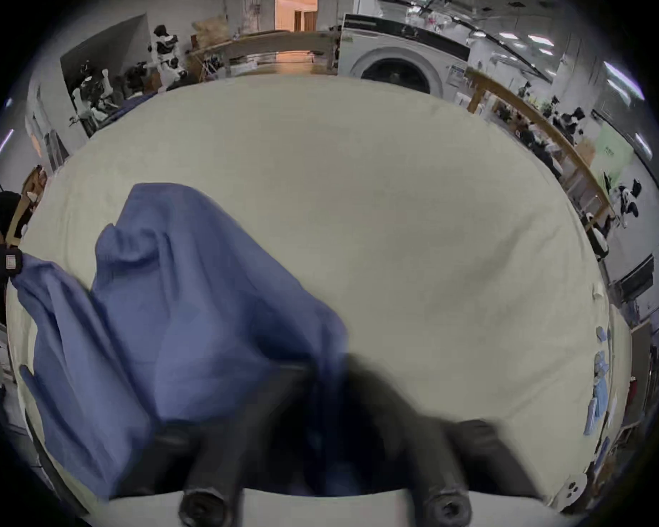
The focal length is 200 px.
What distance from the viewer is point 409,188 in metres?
0.172

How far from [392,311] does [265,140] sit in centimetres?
21.6

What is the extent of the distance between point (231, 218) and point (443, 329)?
15.1cm

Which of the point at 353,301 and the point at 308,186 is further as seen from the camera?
the point at 308,186

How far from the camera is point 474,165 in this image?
21.7cm

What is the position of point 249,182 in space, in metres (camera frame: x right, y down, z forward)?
(-0.070, -0.072, 0.161)

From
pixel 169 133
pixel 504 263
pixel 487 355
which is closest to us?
pixel 487 355

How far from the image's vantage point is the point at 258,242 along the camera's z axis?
11.2 centimetres

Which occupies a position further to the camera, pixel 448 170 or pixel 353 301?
pixel 448 170

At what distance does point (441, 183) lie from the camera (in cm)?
18.3

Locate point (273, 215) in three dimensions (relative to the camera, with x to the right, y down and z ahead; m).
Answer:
(-0.042, -0.036, 0.145)

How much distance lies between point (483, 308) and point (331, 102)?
356 mm

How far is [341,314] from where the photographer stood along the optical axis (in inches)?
4.56

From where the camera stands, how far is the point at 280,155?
182mm

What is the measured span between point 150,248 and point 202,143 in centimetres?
18.4

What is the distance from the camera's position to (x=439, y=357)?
0.106 m

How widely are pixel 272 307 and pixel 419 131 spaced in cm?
31.0

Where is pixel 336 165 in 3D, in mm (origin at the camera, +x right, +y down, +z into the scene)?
(7, -92, 178)

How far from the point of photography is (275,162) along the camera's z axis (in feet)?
0.577

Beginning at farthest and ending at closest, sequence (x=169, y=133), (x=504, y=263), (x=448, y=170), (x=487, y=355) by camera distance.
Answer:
1. (x=169, y=133)
2. (x=448, y=170)
3. (x=504, y=263)
4. (x=487, y=355)

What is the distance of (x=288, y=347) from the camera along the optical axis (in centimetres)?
8.6

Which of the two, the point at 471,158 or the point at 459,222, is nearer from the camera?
the point at 459,222

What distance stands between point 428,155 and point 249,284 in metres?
0.243
